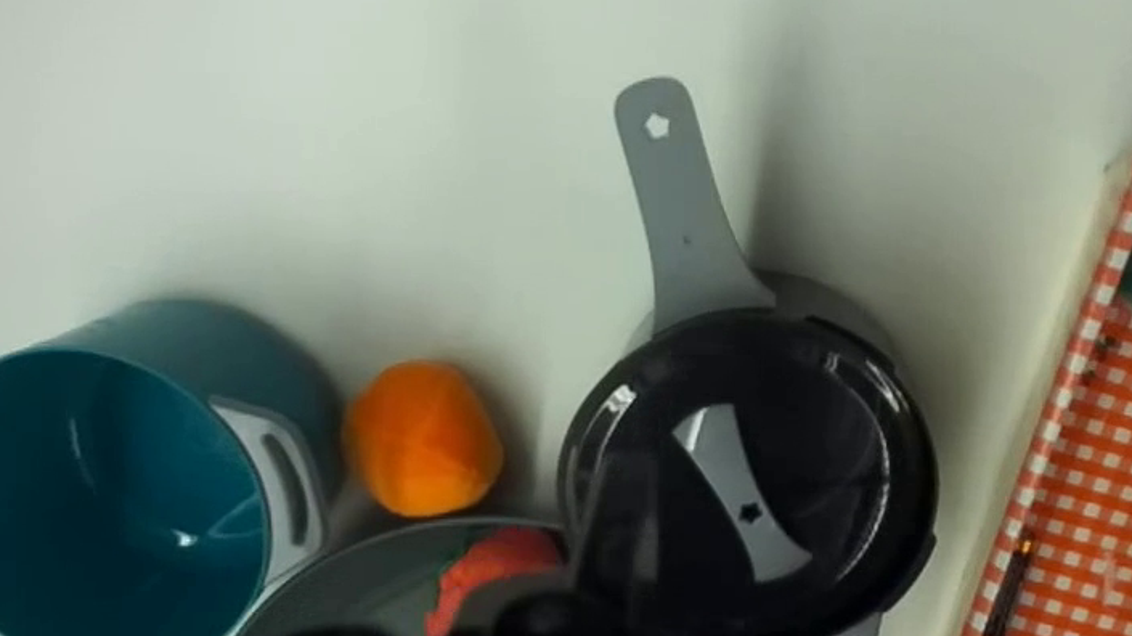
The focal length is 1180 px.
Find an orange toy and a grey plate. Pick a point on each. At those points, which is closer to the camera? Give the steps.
Orange toy: pixel (418, 428), depth: about 40.7 cm
Grey plate: pixel (368, 585), depth: about 45.6 cm
Depths: 40.7 < 45.6
Answer: orange toy
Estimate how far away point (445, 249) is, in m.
0.43
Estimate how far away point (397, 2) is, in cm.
40.5
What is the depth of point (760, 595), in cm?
36.7
